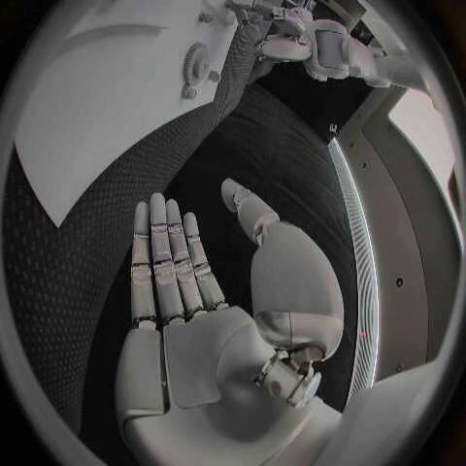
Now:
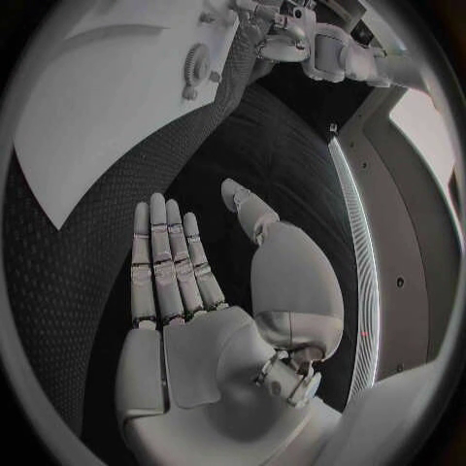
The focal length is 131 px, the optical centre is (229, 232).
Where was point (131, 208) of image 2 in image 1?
[130, 207]
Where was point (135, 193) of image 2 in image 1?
[134, 192]
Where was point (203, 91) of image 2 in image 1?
[202, 91]
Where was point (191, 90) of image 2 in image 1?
[191, 90]
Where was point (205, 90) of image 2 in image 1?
[204, 90]
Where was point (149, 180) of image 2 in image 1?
[148, 179]
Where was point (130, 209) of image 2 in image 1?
[129, 208]
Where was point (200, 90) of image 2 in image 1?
[199, 90]
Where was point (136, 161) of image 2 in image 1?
[135, 160]
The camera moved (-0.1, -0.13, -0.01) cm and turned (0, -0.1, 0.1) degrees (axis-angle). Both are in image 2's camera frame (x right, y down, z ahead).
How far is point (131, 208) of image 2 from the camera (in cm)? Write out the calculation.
In image 1: (130, 207)
Lens distortion: too large to triangulate
Depth ~ 18.1 cm
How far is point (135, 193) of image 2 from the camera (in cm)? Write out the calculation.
In image 1: (134, 192)
Lens distortion: too large to triangulate
Depth ~ 17.7 cm
